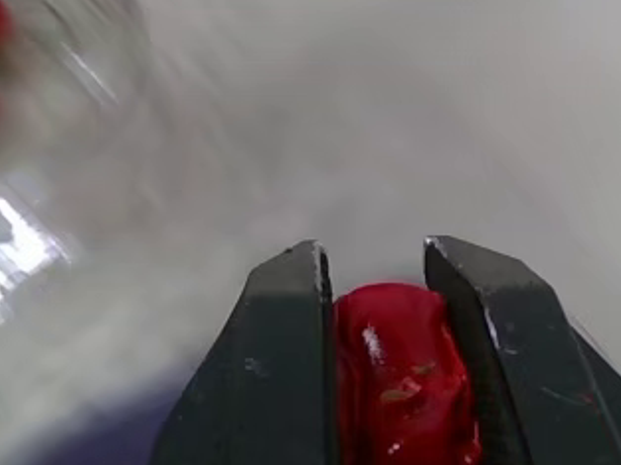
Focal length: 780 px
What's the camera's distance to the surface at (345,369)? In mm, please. 74 mm
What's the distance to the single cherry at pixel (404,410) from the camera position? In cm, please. 6.8 cm
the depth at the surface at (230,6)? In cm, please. 30.6 cm
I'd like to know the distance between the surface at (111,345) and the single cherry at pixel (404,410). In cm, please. 20.6 cm
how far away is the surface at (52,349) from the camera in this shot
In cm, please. 26.0 cm
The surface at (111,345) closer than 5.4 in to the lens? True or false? false
